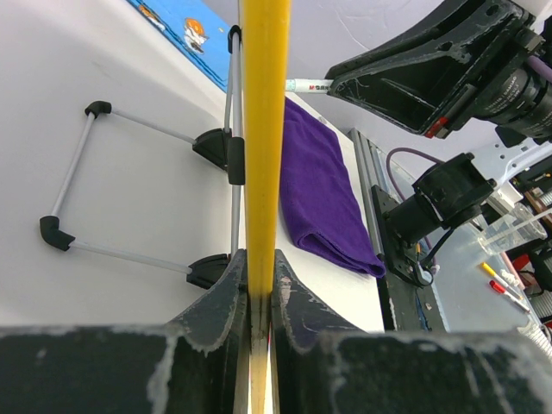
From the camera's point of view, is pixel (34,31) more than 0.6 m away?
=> no
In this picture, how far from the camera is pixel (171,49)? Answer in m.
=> 0.480 m
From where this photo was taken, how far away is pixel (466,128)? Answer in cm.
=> 81.0 cm
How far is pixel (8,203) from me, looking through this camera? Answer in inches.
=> 8.8 in
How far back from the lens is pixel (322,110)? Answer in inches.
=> 31.4 in
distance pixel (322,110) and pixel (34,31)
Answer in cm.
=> 56.6 cm
